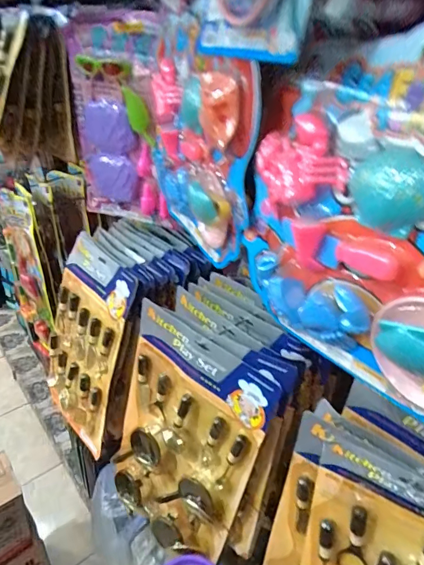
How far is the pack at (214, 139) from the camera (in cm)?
48.4
